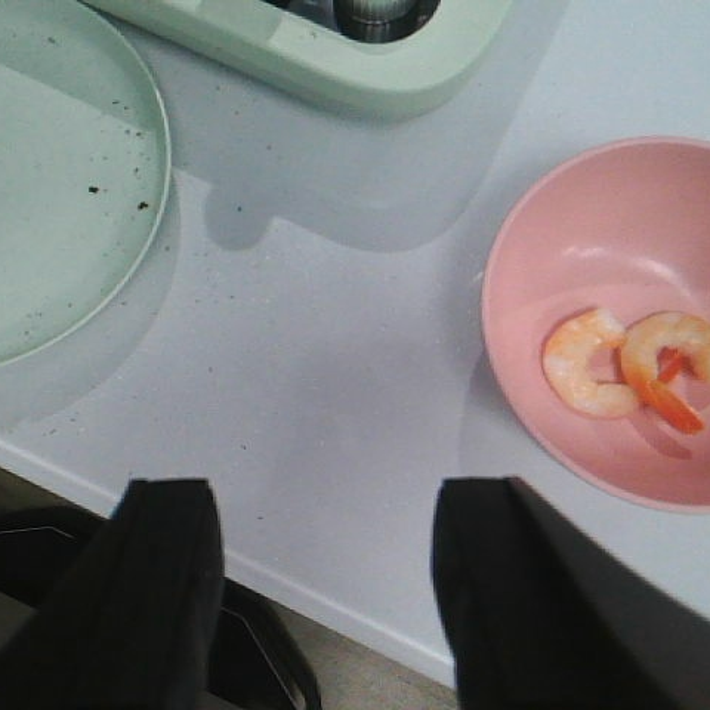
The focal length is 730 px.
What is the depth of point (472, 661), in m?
0.09
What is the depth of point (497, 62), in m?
0.35
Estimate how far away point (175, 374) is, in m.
0.31
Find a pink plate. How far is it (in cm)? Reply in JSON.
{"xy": [647, 225], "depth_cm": 30.1}
